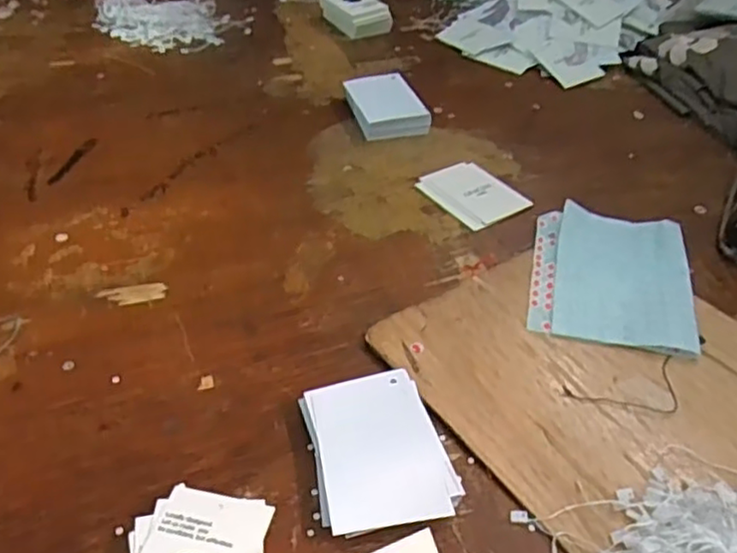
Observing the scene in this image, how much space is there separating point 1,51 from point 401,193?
1.936 feet

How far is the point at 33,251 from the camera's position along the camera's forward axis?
23.04 inches

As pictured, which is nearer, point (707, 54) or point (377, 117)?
point (377, 117)

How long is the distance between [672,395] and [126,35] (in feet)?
2.64

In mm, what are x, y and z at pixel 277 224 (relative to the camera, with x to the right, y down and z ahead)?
(-83, -48, 618)

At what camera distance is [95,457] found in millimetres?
432

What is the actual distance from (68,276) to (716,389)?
0.51m

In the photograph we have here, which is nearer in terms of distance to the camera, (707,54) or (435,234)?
(435,234)

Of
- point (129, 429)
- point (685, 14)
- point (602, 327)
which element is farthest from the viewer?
point (685, 14)

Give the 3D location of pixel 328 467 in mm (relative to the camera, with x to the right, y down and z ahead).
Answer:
(-24, 115, 403)

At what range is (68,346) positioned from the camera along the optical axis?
1.655 ft

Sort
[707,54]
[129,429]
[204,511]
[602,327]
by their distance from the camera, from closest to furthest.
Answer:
[204,511] < [129,429] < [602,327] < [707,54]

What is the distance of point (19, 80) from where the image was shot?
2.684ft

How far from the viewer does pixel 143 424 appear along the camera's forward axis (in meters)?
0.45

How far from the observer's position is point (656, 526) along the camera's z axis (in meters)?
0.38

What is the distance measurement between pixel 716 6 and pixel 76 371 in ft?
2.96

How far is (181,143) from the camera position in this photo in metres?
0.72

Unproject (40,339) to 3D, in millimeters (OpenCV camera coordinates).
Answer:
(-248, 48, 509)

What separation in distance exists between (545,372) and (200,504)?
25.0 centimetres

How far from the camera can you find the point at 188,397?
1.533 ft

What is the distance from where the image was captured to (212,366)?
0.49 m

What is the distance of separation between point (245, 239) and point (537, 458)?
31.5 cm

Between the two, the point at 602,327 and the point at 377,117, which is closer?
the point at 602,327
